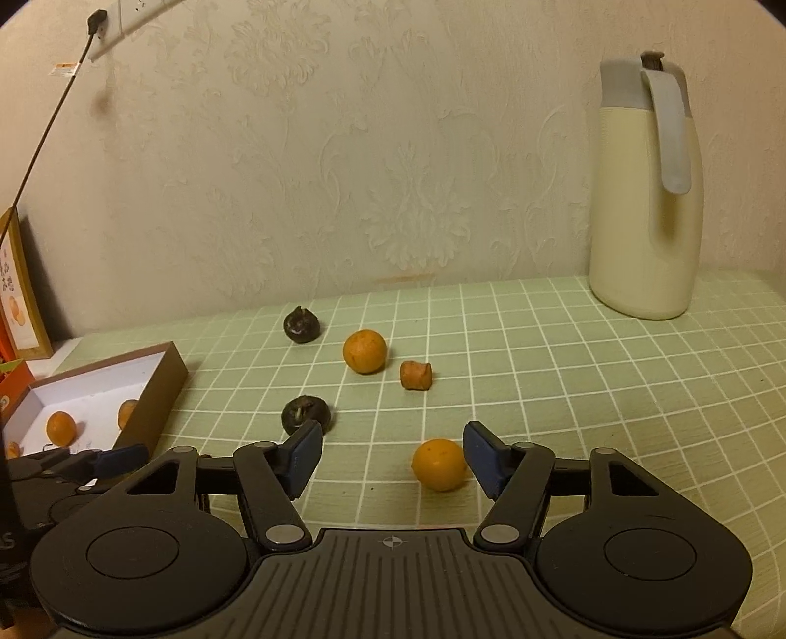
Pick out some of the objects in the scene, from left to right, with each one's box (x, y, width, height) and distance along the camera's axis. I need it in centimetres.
1. cardboard box: [1, 342, 187, 114]; 37.6 cm
2. small brown object: [117, 399, 21, 31]; 28.9 cm
3. small brown object: [281, 395, 50, 41]; 27.0 cm
4. small brown object: [283, 306, 38, 38]; 39.1 cm
5. orange fruit: [343, 329, 44, 45]; 31.7 cm
6. small brown object: [400, 360, 33, 31]; 29.4 cm
7. orange fruit: [411, 439, 56, 53]; 20.8 cm
8. cream thermos jug: [590, 52, 113, 268]; 26.8 cm

